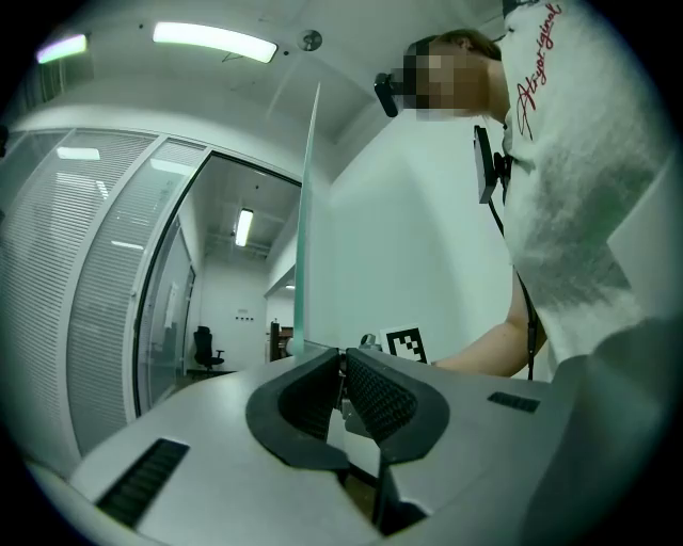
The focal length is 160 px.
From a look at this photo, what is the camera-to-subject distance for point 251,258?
3.981m

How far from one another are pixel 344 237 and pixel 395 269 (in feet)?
1.679

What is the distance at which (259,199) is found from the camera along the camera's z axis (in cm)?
288.4

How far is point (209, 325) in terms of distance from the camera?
286.8 cm

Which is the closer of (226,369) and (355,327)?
(355,327)

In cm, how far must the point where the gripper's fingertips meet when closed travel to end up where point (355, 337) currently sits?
82.5

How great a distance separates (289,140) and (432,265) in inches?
72.87

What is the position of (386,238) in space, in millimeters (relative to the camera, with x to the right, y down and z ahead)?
(249, -184, 844)

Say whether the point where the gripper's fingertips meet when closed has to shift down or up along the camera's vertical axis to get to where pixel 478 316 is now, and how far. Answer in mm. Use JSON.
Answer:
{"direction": "down", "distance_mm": 101}

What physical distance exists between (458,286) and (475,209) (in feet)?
1.021

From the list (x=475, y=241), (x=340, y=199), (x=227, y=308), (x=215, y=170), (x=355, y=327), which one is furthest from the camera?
(x=227, y=308)

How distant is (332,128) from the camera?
6.111 ft

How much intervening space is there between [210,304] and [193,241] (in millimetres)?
1501

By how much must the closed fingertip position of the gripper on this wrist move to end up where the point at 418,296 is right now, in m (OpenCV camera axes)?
(0.327, 0.053, 0.538)

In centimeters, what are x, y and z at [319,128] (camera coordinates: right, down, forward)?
(-30.2, -205.3, 183.6)

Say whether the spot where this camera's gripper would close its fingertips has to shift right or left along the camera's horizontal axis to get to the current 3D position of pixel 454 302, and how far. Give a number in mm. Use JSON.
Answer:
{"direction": "right", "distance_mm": 421}

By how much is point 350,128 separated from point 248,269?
12.418ft

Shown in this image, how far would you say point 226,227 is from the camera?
335.0 cm

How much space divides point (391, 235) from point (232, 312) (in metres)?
3.878

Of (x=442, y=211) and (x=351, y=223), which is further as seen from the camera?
(x=351, y=223)

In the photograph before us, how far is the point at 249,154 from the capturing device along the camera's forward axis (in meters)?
1.038

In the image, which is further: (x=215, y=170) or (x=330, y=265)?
(x=215, y=170)

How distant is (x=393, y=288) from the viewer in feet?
2.484

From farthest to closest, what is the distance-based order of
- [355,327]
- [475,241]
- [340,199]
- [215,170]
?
[215,170]
[340,199]
[355,327]
[475,241]

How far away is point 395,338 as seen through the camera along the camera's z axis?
7.81 inches

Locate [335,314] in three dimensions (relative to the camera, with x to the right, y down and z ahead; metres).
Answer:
(-0.035, 0.277, 1.044)

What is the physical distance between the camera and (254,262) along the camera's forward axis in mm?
4003
